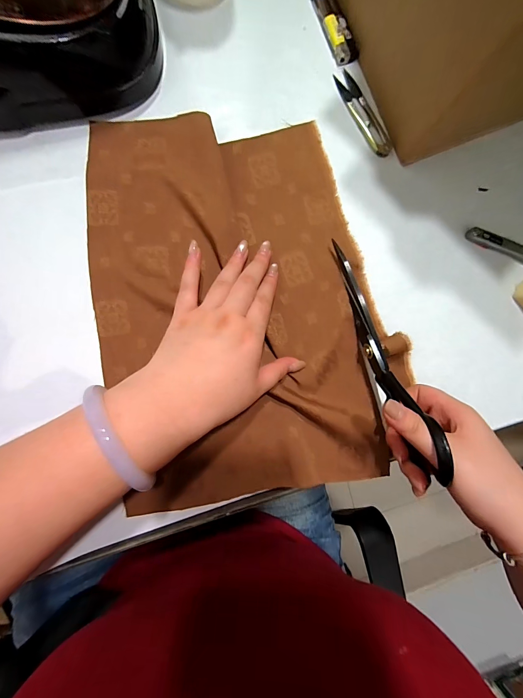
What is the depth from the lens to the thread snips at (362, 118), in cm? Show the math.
Opposite edges: (341, 70), (390, 153)
Real size parallel to the image plane ≈ 10.4 cm
Size in pixels = √((390 - 341)² + (153 - 70)²) = 96 px
Focal length ≈ 310 px
Depth = focal length × real size / size in pixels = 310 × 10.4 / 96 = 33.6 cm
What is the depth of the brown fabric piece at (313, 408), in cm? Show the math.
Opposite edges: (202, 111), (202, 506)
Real size parallel to the image plane ≈ 39.2 cm
Size in pixels = 506 - 111 = 395 px
Depth = focal length × real size / size in pixels = 310 × 39.2 / 395 = 30.8 cm
